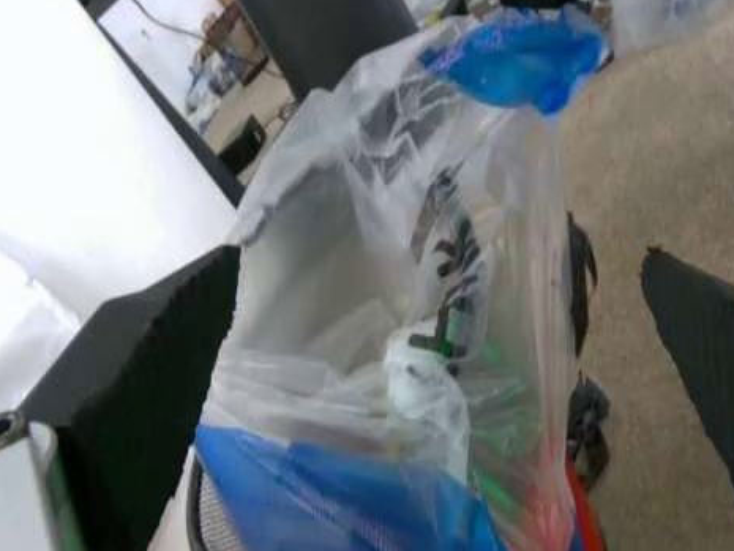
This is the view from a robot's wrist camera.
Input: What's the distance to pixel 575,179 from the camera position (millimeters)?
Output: 694 millimeters
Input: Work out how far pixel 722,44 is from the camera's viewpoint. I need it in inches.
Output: 26 inches
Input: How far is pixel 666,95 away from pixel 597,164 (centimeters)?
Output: 12 centimeters
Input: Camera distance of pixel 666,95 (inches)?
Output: 27 inches
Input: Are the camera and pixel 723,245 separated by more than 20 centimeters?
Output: yes
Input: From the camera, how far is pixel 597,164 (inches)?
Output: 27 inches
